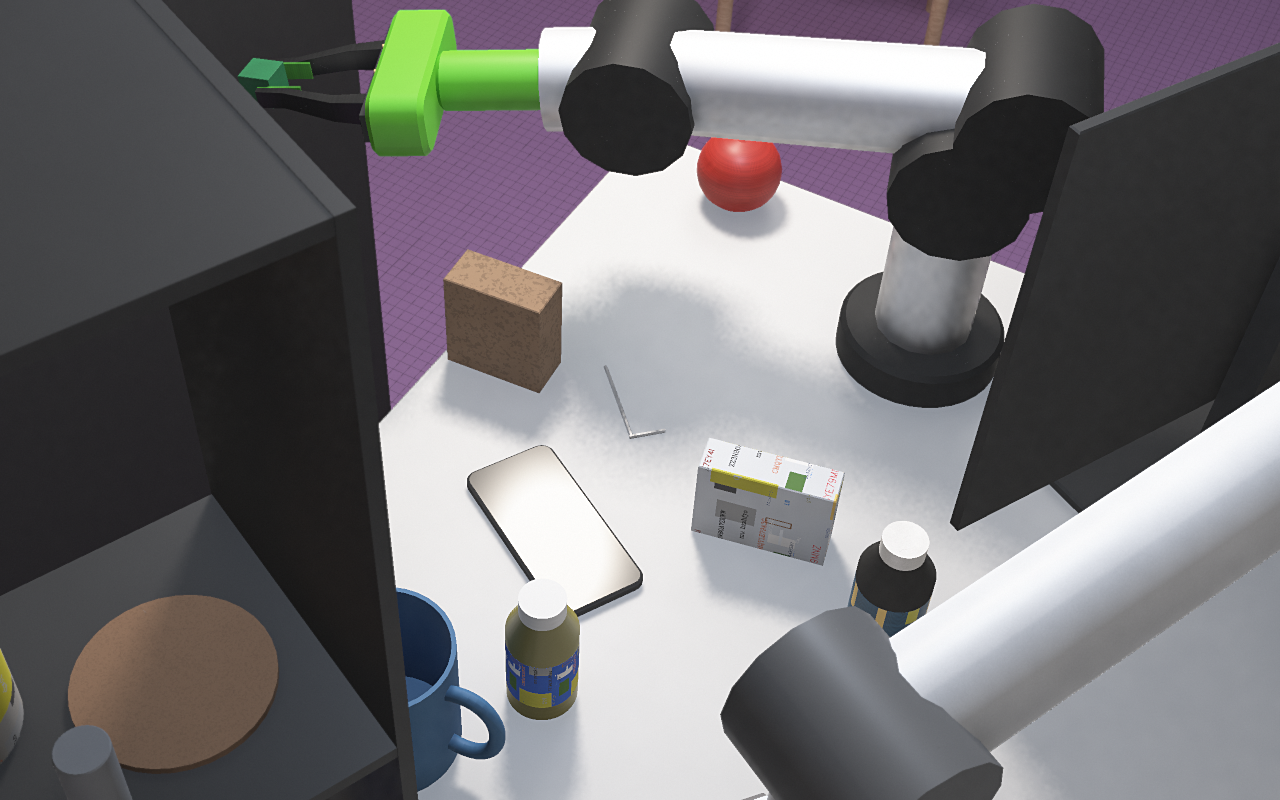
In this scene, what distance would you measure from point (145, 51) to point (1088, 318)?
1.991 feet

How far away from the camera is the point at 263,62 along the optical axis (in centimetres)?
122.4

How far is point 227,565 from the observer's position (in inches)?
29.33

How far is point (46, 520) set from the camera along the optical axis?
1455 millimetres

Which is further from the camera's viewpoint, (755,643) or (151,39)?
(755,643)

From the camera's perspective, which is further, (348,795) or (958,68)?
(958,68)

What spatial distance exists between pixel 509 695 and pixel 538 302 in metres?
0.296

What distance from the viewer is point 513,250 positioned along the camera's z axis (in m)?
2.750

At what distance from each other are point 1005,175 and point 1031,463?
0.644 feet

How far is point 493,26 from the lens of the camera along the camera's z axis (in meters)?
3.193

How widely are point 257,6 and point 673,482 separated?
602 millimetres

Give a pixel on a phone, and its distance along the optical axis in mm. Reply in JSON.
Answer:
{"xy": [554, 528], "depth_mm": 1141}

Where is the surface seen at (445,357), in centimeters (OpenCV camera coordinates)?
(-15.1, -3.3, 126.1)

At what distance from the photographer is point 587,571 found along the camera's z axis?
3.665 ft

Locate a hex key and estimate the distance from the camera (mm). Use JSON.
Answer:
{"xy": [623, 413], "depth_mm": 1226}

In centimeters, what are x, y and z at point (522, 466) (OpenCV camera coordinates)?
(-8.5, 4.8, 117.9)

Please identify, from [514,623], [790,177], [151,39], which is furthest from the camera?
[790,177]

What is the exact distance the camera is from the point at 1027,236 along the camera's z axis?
9.315ft

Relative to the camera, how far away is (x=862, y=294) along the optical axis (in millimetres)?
1281
